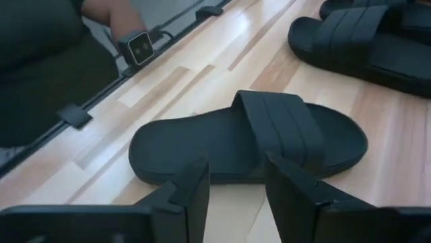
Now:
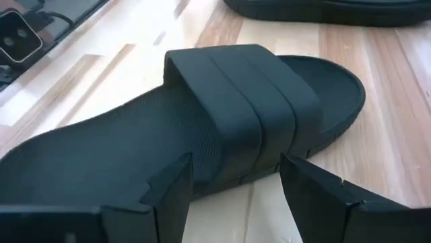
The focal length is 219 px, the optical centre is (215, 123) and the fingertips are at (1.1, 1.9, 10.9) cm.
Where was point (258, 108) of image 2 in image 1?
[283, 138]
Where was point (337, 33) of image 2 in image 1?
[374, 93]
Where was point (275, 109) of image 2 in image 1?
[293, 142]
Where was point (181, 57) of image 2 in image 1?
[246, 95]
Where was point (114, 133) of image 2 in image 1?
[195, 131]
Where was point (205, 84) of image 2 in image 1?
[256, 118]
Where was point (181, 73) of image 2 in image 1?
[244, 105]
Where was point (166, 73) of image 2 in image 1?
[234, 101]
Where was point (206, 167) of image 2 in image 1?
[246, 165]
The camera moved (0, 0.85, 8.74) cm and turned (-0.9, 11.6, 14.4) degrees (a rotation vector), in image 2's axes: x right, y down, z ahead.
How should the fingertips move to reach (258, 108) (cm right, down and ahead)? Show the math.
Same point in image 1: (283, 138)
Lens distortion: small, but there's too little parallax to triangulate reliably
Depth ~ 11.0 cm
Right of the camera = (x - centre x) * depth / focal length = (258 - 215) * 11.0 / 219 = 2.2 cm
Down from the camera = (y - centre y) * depth / focal length = (108 - 123) * 11.0 / 219 = -0.8 cm
From the fingertips = (right, down, depth) - fingertips = (2.2, -0.8, 11.0) - (1.1, 1.9, 10.9) = (1.1, -2.7, 0.1) cm
Between the fingers? no
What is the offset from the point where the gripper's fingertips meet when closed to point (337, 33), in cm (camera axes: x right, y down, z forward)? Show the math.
Same point in image 1: (374, 93)
Lens distortion: small
Corrected for the turn = (374, 93) rotated by (0.9, -11.6, -14.4) degrees = (304, 64)
Shift in x = 304 - 337 = -33 px
Pixels from centre = 304 - 215 = 89 px
Depth = (focal length * move right - pixels from centre * move ahead) / shift = (219 * 0 - 89 * 8.74) / (-33) = (0 - 777.86) / (-33) = -777.86 / (-33) = 23.6 cm
Right of the camera ~ 13.3 cm
Down from the camera ~ -9.8 cm
From the fingertips = (right, down, depth) - fingertips = (13.3, -9.8, 23.6) - (1.1, 1.9, 10.9) = (12.2, -11.7, 12.7) cm
Between the fingers? no
